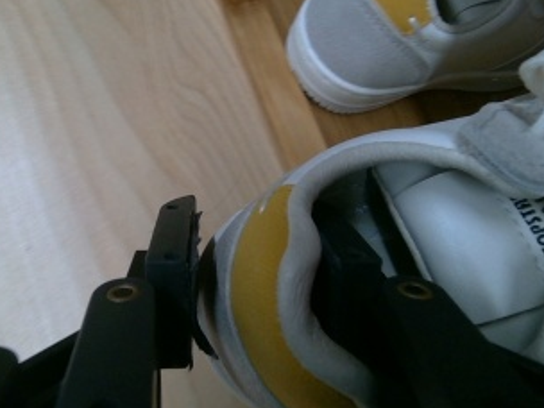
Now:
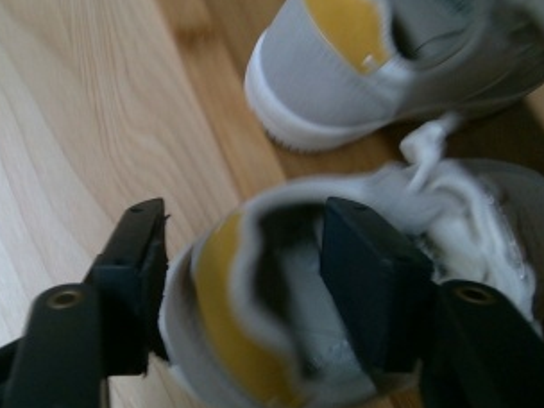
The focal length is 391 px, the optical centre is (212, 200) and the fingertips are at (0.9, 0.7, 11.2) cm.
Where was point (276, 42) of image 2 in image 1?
[323, 3]
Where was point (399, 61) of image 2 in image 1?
[440, 24]
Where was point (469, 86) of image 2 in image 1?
[502, 54]
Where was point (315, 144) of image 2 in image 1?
[351, 104]
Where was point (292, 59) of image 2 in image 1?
[337, 20]
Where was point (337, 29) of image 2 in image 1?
out of view
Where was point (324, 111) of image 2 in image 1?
[364, 72]
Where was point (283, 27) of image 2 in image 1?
out of view
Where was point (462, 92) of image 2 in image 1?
[495, 60]
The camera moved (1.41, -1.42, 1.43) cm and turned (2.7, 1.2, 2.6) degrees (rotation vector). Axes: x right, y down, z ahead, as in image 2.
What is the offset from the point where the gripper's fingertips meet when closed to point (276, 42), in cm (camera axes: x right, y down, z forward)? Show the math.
Same point in image 1: (323, 3)
Lens distortion: small
With the camera's turn undone = (323, 3) rotated by (-2.7, -1.2, -2.6) degrees = (303, 22)
Parallax in x = 303 - 276 = 27 px
Pixels from centre = 303 - 212 = 91 px
Depth = (focal length × move right - pixels from centre × move ahead) / parallax = (391 × 1.41 - 91 × 1.43) / 27 = (551.31 - 130.13) / 27 = 421.18 / 27 = 15.6 cm
Right of the camera = (x - centre x) × depth / focal length = (276 - 212) × 15.6 / 391 = 2.6 cm
Down from the camera = (y - centre y) × depth / focal length = (42 - 200) × 15.6 / 391 = -6.3 cm
From the fingertips = (right, down, depth) - fingertips = (2.6, -6.3, 15.6) - (0.9, 0.7, 11.2) = (1.7, -7.0, 4.4) cm
Between the fingers? no
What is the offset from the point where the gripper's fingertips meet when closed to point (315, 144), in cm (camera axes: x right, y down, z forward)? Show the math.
Same point in image 1: (351, 104)
Lens distortion: small
With the camera's turn undone = (351, 104) rotated by (-2.7, -1.2, -2.6) degrees = (336, 118)
Parallax in y = 118 - 144 = -26 px
Pixels from centre = 118 - 200 = -82 px
Depth = (focal length × move down - pixels from centre × move ahead) / parallax = (391 × (-1.42) - (-82) × 1.43) / (-26) = (-555.22 - (-117.26)) / (-26) = -437.96 / (-26) = 16.8 cm
Right of the camera = (x - centre x) × depth / focal length = (315 - 212) × 16.8 / 391 = 4.4 cm
Down from the camera = (y - centre y) × depth / focal length = (144 - 200) × 16.8 / 391 = -2.4 cm
From the fingertips = (right, down, depth) - fingertips = (4.4, -2.4, 16.8) - (0.9, 0.7, 11.2) = (3.5, -3.1, 5.6) cm
Between the fingers? no
